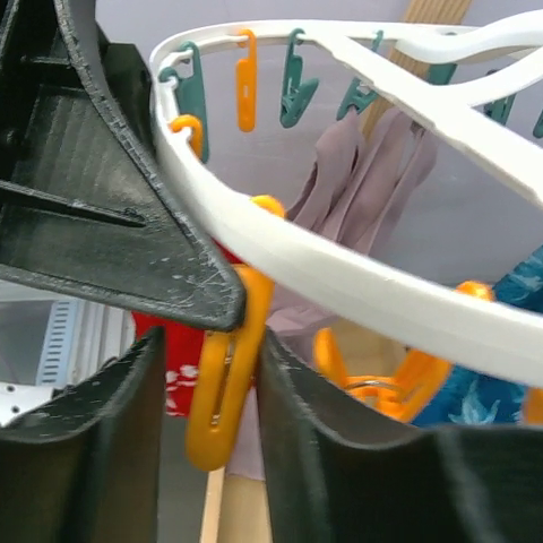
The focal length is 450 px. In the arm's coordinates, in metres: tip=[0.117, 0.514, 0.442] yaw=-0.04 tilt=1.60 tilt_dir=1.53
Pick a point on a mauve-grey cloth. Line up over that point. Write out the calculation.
Mauve-grey cloth: at (360, 186)
Where the gripper would land: (209, 335)
Offset right in the image: about 0.156 m
Offset up in the image: about 0.284 m
Image right, in the arm's axes = (cos(yaw), sin(yaw)) = (cos(-0.04), sin(-0.04)) = (0.999, -0.040)
Image up, in the arm's axes = (-sin(yaw), cos(yaw)) = (0.040, 0.999)
Move = offset right * image right + offset up * image up = 0.156 * (0.999, -0.040) + 0.284 * (0.040, 0.999) = (0.167, 0.277) m
Target = tip + move = (0.117, 0.514) + (0.167, 0.277) = (0.284, 0.791) m
Distance to move = sqrt(0.167^2 + 0.277^2) = 0.323 m
Already lined up (within 0.02 m)? 0.323 >= 0.02, so no
